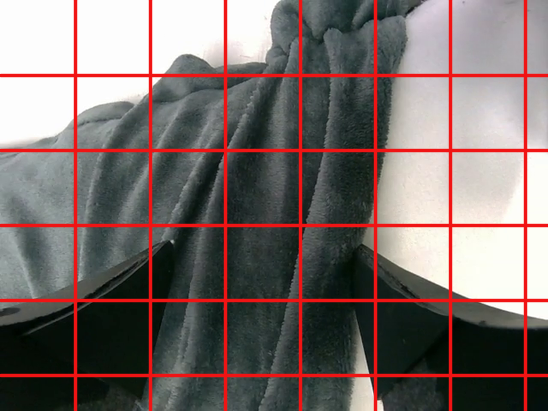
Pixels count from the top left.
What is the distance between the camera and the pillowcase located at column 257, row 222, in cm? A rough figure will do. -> 16
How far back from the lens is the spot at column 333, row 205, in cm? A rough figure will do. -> 14
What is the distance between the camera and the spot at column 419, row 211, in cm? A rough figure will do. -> 15
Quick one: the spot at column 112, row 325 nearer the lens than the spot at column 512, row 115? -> yes
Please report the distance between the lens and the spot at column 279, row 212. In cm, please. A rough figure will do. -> 16
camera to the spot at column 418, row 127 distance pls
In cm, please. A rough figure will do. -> 15
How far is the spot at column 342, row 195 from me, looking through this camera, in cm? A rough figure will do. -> 14
